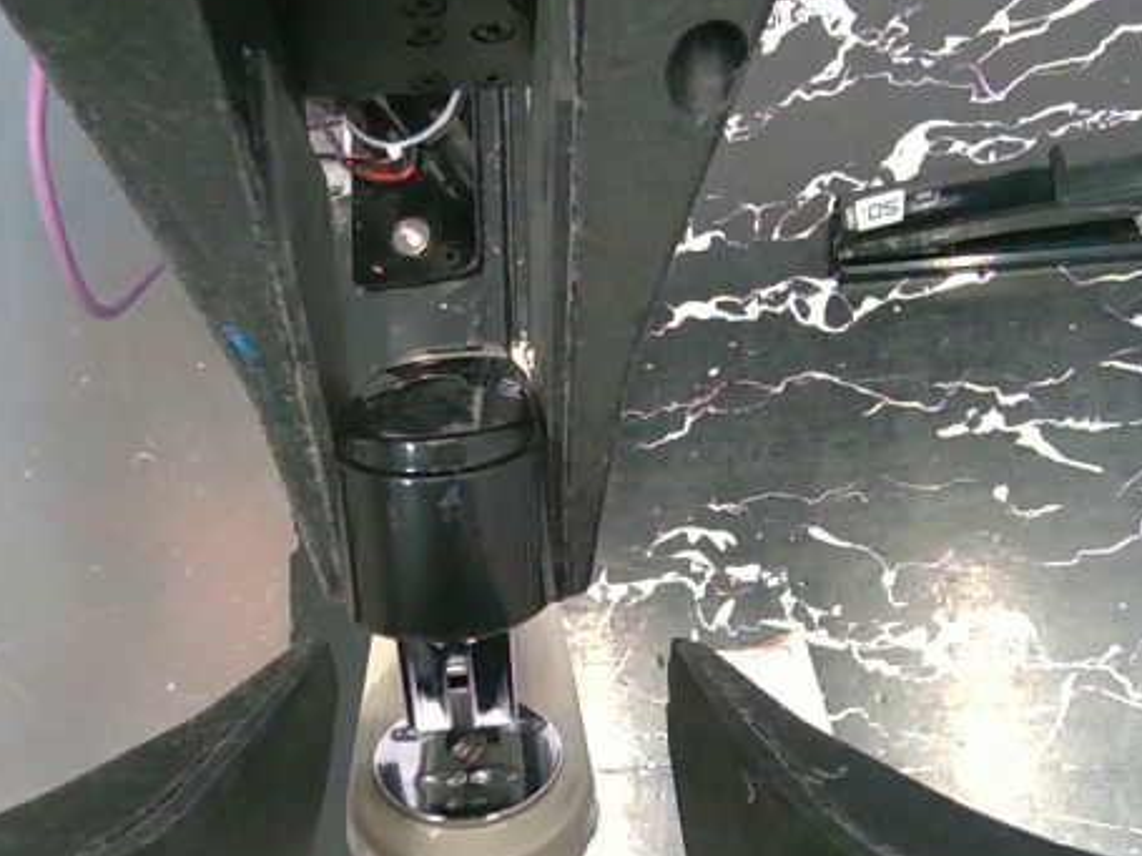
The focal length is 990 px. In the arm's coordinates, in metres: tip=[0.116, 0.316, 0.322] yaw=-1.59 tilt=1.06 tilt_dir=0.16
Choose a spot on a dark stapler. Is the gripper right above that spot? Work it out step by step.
Dark stapler: at (1123, 194)
Spot straight below the gripper: (498, 662)
Gap right in the image ~ 0.168 m
Gap up in the image ~ 0.182 m
Image right, in the arm's axes = (cos(yaw), sin(yaw)) = (cos(-1.59), sin(-1.59)) = (-0.019, -1.000)
Image up, in the arm's axes = (-sin(yaw), cos(yaw)) = (1.000, -0.019)
Move = gap right * image right + gap up * image up = 0.168 * (-0.019, -1.000) + 0.182 * (1.000, -0.019) = (0.179, -0.171) m
New position = tip + move = (0.116, 0.316) + (0.179, -0.171) = (0.295, 0.145) m
Length of the move = sqrt(0.179**2 + (-0.171)**2) = 0.248 m
Lined up (within 0.02 m)? 0.248 >= 0.02, so no
